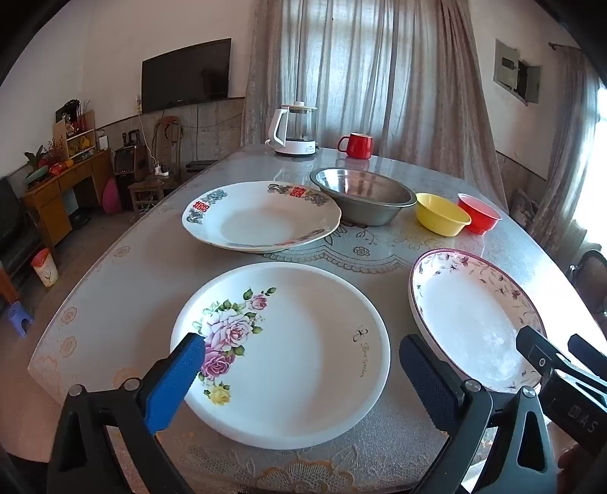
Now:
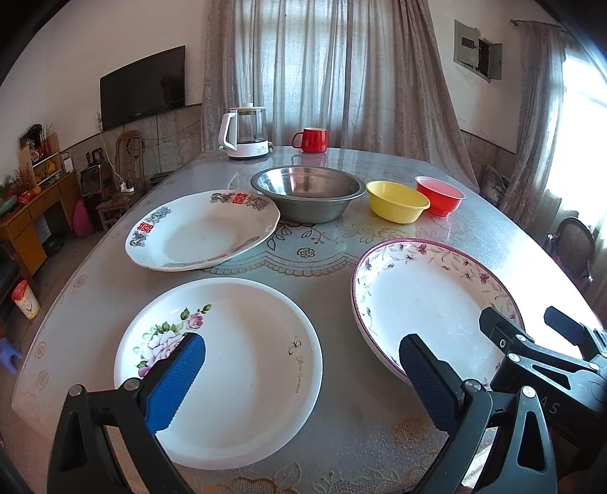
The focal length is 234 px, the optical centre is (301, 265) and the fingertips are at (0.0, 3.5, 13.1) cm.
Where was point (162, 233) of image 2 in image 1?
[217, 214]
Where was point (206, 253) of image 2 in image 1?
[265, 239]
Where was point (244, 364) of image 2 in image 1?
[310, 347]
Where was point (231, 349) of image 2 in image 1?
[296, 332]
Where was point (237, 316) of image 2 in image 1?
[303, 302]
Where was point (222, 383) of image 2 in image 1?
[286, 365]
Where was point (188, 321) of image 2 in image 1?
[251, 302]
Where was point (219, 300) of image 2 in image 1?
[286, 284]
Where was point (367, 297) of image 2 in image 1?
[419, 297]
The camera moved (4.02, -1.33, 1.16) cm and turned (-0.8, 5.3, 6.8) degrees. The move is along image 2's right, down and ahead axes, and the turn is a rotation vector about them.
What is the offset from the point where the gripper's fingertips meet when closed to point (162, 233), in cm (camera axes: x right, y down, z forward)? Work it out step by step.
In image 1: (217, 214)
Lens distortion: too large to triangulate
Estimated depth: about 27.5 cm
Right of the camera: about -19.0 cm
Down from the camera: about -4.4 cm
From the fingertips = (right, down, depth) - fingertips = (-19.0, -4.4, 27.5) - (0.0, 3.5, 13.1) = (-19.0, -7.9, 14.4) cm
Between the fingers? no
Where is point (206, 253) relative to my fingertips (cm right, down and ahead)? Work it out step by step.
In image 1: (265, 239)
Lens distortion: too large to triangulate
Estimated depth: about 25.9 cm
Right of the camera: about -11.3 cm
Down from the camera: about -1.4 cm
From the fingertips = (right, down, depth) - fingertips = (-11.3, -1.4, 25.9) - (0.0, 3.5, 13.1) = (-11.3, -4.9, 12.8) cm
Between the fingers? no
